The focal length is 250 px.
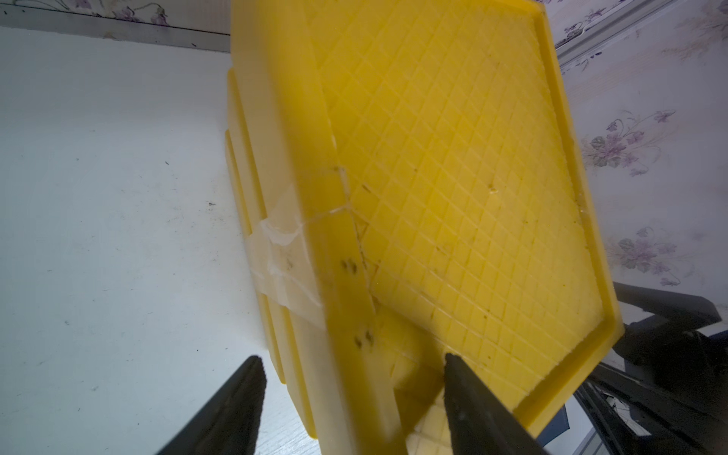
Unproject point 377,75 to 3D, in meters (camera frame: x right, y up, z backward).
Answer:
(0.007, 0.055, -0.100)

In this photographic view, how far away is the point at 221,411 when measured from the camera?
6.8cm

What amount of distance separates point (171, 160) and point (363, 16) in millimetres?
239

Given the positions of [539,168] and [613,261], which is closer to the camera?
[539,168]

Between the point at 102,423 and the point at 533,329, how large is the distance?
1.055ft

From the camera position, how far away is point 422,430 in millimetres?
88

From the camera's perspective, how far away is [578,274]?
15.0cm

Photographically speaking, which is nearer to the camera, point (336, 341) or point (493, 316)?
point (336, 341)

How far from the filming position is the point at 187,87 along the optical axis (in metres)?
0.26

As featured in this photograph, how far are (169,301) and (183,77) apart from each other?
8.32 inches

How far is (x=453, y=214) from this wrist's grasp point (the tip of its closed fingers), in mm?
70

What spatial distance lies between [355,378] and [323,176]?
0.06 meters

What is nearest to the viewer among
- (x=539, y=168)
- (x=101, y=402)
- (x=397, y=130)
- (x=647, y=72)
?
(x=397, y=130)

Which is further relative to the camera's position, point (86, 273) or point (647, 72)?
point (647, 72)

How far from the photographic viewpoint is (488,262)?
4.56 inches

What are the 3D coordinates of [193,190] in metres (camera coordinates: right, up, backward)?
(-0.167, 0.032, -0.255)

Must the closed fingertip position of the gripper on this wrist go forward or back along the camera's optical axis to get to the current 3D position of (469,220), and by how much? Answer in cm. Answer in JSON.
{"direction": "forward", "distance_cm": 1.9}

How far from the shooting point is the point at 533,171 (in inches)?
5.57

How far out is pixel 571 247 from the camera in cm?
15.0

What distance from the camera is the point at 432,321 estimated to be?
0.10 meters

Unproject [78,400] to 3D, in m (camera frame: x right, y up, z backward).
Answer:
(-0.223, -0.130, -0.201)

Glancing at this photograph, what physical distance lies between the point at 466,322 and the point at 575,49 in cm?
69.4

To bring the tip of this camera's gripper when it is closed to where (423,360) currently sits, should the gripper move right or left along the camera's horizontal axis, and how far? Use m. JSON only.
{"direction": "right", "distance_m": 0.023}

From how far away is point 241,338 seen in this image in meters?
0.26

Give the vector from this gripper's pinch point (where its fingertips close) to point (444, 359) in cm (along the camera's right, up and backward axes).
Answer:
(3.2, 0.3, -0.1)

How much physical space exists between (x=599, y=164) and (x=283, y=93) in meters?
0.73

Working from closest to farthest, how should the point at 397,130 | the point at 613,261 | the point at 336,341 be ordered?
the point at 336,341 → the point at 397,130 → the point at 613,261
